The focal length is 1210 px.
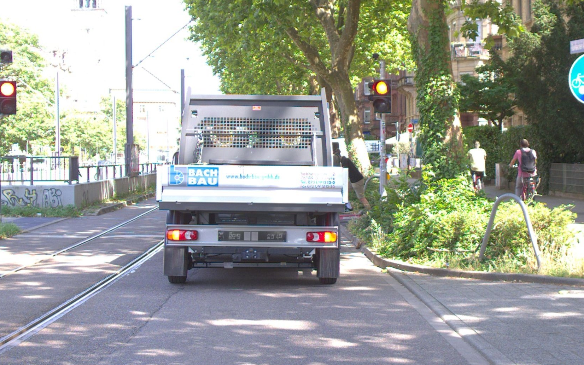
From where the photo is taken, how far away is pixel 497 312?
1172 cm

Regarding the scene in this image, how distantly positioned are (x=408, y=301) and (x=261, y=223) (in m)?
3.21

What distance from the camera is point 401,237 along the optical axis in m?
17.1

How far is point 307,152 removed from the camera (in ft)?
50.7

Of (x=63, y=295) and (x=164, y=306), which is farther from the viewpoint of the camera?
(x=63, y=295)

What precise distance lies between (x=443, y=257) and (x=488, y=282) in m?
1.52

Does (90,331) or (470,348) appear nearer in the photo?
(470,348)

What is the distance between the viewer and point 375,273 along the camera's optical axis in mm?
16058

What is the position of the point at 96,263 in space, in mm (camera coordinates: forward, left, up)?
(17232, 2788, -1142)

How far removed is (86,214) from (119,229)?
471 centimetres

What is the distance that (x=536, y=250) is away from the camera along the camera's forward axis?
14.8m

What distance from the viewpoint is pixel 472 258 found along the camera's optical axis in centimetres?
1537

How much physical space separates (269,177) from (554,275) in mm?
3609

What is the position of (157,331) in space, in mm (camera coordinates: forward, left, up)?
(10620, 1176, -1297)

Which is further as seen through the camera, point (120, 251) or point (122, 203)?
point (122, 203)

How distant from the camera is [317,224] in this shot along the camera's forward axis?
13716 mm

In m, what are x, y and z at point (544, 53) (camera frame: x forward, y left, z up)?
(35.88, -7.46, 3.78)

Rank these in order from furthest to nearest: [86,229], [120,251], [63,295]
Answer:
[86,229] > [120,251] > [63,295]

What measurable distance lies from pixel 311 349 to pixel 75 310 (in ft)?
10.9

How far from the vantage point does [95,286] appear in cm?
1421

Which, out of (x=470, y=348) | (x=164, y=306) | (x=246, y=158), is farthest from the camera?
(x=246, y=158)

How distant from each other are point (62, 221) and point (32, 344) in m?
17.8

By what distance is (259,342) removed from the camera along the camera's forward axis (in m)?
9.99
